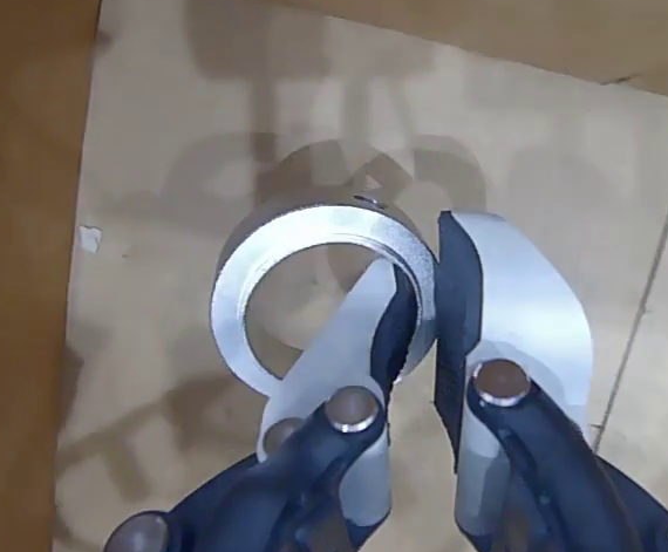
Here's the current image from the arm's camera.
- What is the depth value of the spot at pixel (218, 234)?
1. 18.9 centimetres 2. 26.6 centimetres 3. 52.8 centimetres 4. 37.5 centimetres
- 1. 18.9 centimetres
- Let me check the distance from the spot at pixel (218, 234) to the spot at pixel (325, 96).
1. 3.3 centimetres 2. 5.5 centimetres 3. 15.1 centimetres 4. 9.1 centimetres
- 2. 5.5 centimetres
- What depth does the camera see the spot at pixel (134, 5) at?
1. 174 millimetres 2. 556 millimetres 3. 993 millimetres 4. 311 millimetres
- 1. 174 millimetres
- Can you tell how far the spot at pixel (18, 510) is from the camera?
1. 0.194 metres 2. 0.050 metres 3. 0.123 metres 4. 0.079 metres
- 1. 0.194 metres
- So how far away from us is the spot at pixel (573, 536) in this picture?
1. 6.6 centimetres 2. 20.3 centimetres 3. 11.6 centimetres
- 1. 6.6 centimetres
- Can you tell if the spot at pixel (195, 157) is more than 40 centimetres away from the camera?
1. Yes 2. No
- 2. No
